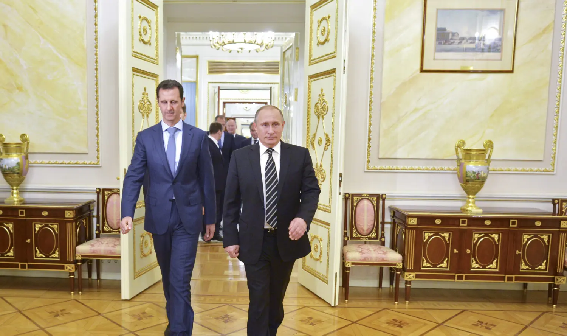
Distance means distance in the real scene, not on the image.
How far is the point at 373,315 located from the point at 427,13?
299cm

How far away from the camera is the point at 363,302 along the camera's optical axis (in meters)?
3.82

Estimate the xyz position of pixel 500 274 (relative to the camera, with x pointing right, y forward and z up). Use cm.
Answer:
(203, 377, -100)

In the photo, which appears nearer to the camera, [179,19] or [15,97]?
[15,97]

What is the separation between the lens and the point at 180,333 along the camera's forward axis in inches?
99.1

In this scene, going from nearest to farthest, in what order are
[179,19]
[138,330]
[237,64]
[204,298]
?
1. [138,330]
2. [204,298]
3. [179,19]
4. [237,64]

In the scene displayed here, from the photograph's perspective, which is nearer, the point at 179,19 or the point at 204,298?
the point at 204,298

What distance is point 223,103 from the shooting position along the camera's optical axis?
10.8 m

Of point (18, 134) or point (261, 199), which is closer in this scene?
point (261, 199)

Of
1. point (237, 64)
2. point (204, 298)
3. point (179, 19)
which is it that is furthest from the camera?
point (237, 64)

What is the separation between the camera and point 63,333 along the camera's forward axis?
302 cm

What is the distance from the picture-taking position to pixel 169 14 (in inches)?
197

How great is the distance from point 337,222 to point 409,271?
849mm

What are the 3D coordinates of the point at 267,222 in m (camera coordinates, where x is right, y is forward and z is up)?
(-0.09, 2.33, -0.32)

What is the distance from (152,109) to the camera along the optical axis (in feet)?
13.4

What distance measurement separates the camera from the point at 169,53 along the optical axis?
16.9 feet

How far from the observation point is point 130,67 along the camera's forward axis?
3.64 m

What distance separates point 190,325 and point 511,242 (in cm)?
299

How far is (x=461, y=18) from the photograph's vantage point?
411cm

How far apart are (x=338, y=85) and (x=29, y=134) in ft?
10.6

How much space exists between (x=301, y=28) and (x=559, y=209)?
3.58 m

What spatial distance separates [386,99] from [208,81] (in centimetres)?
723

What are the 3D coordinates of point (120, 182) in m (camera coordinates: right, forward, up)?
(-1.47, 3.62, -0.13)
